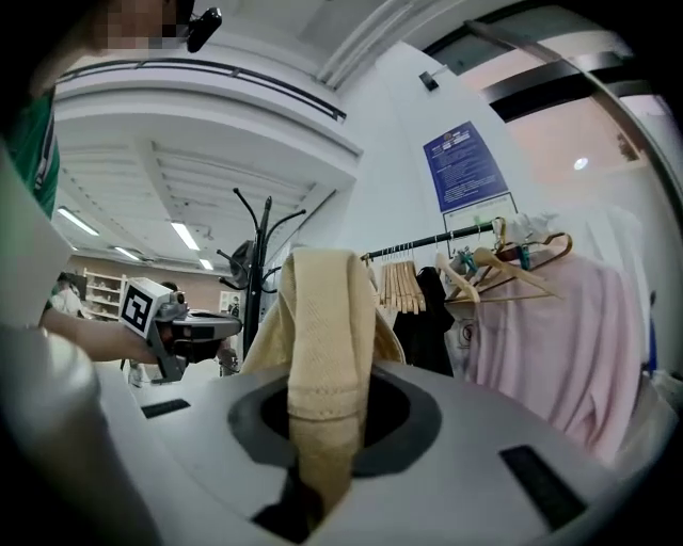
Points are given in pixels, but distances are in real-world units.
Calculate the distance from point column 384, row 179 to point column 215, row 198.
~214.4 centimeters

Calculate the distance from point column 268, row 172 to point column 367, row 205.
~116.5 centimeters

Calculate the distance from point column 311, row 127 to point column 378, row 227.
~99.0 centimeters

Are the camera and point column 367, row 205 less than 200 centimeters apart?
yes

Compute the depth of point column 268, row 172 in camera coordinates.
~144.6 centimeters

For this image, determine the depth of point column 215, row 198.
~171.9 centimeters

